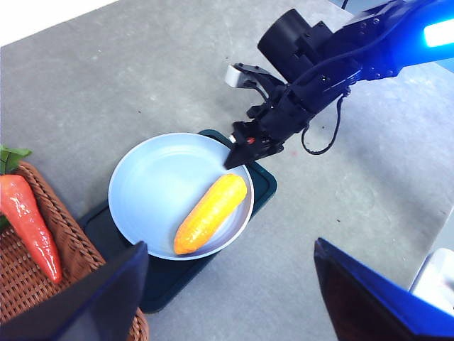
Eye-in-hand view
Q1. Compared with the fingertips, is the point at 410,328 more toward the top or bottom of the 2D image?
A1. Bottom.

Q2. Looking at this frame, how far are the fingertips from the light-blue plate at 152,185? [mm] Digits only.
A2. 388

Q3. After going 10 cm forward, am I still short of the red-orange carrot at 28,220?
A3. Yes.

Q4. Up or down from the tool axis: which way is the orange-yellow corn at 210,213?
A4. down

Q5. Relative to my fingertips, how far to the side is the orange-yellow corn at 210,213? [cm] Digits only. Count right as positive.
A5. -3.1

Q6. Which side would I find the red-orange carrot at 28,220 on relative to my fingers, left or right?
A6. left

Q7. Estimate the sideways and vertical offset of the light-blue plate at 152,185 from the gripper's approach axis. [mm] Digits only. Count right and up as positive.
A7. -123, -121

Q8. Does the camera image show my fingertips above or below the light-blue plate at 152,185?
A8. Below.

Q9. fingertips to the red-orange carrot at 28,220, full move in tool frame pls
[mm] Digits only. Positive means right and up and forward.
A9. -240, -117, 231

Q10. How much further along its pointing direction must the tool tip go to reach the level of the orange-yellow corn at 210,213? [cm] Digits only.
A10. 28.9

